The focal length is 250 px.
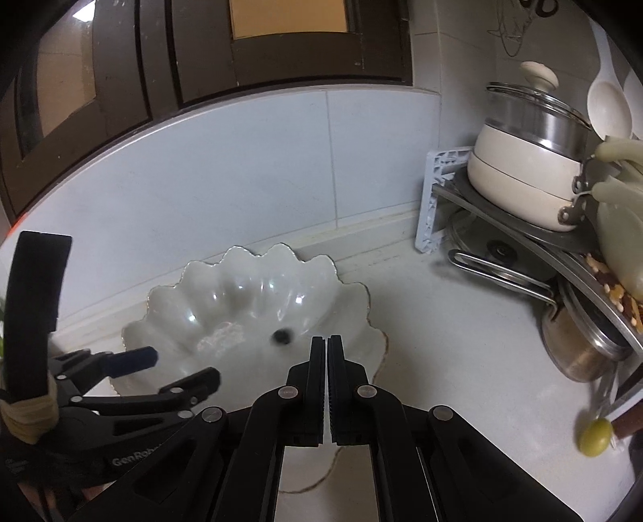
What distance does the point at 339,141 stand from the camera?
27.8cm

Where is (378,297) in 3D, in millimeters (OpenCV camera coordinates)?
(70, 29, 322)

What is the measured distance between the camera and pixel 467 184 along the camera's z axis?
264 mm

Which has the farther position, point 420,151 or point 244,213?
point 420,151

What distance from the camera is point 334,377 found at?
0.10 metres

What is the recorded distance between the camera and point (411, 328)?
0.917ft

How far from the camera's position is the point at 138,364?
0.15 m

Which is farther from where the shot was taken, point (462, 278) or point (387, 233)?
point (387, 233)

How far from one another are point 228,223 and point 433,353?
0.29 meters

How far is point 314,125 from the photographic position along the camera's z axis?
254 millimetres

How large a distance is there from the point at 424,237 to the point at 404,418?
0.32m

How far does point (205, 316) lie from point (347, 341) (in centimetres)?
18.5

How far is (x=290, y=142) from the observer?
0.26 meters

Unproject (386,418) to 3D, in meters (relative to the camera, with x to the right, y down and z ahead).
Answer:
(0.019, 0.044, 0.065)

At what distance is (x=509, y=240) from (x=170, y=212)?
50.6 cm

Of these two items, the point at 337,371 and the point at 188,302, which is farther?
the point at 188,302

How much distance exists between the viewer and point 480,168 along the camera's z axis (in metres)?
0.23
